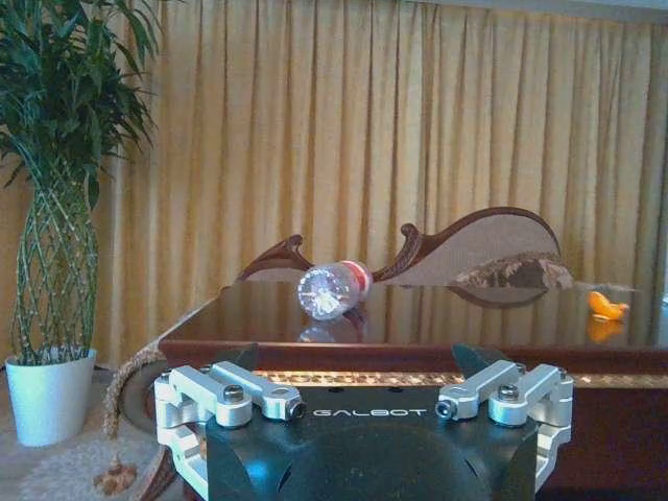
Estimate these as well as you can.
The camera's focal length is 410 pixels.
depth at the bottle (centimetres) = 47.2
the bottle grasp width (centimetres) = 6.3
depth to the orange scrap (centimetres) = 55.1
